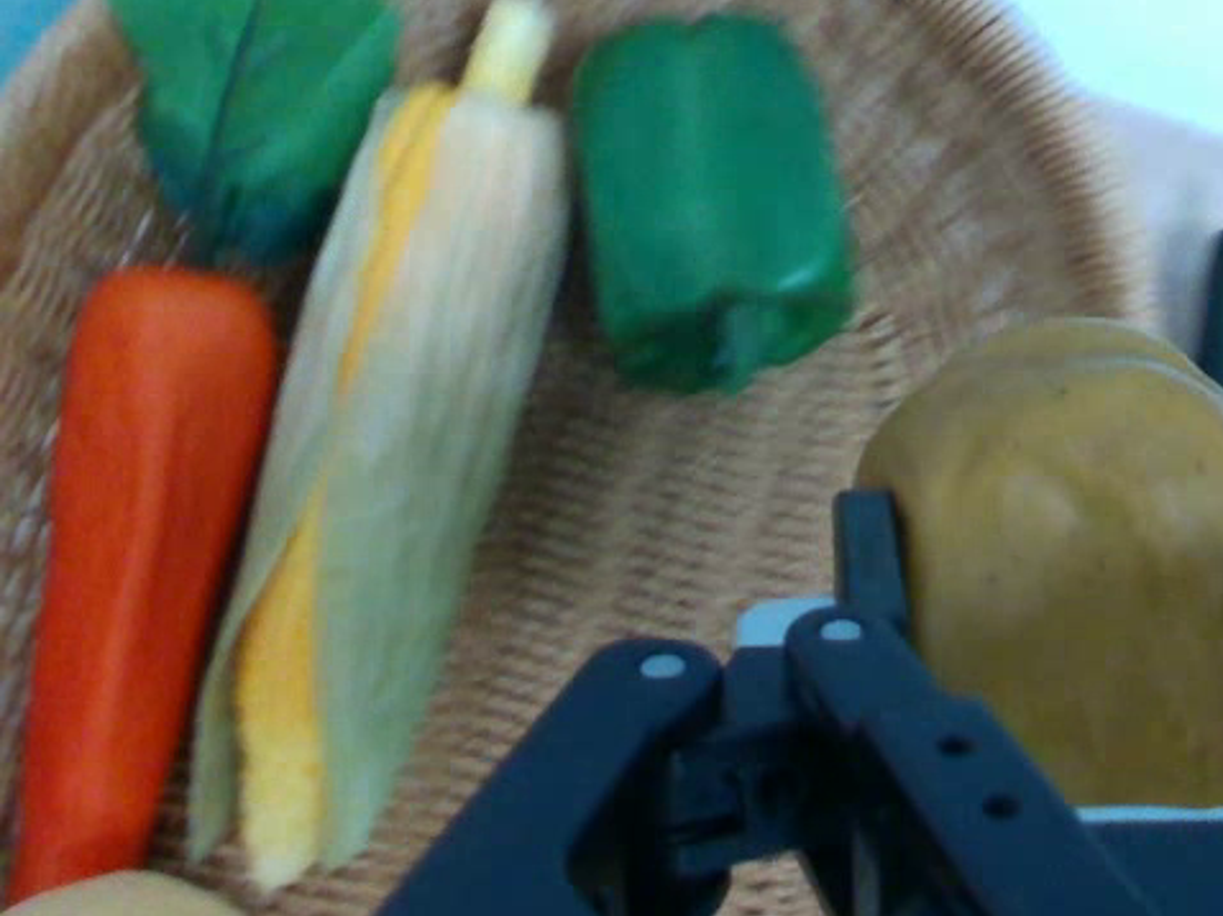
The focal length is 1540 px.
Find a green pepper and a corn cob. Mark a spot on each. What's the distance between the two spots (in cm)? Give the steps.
Green pepper: at (715, 205), depth ≈ 35.1 cm
Corn cob: at (397, 474), depth ≈ 34.6 cm
Offset in the image plane ≈ 9.3 cm
Depth offset = 35.1 - 34.6 = 0.5 cm
Total distance = √(offset in the image plane² + depth offset²) = √(9.3² + 0.5²) = 9.3 cm
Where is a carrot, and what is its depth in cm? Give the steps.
Pixel: (144, 546)
Edge pixels: (83, 875), (188, 273)
Size in the image = √((188 - 83)² + (875 - 273)²) = 611 px
Actual size ≈ 13.3 cm
Depth = focal length · actual size / size in the image = 1540 · 13.3 / 611 = 33.5 cm
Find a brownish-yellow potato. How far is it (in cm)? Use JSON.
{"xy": [1088, 576], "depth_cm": 17.2}
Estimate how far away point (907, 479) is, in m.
0.185
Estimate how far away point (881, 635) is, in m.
0.143
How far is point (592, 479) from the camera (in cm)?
39.9
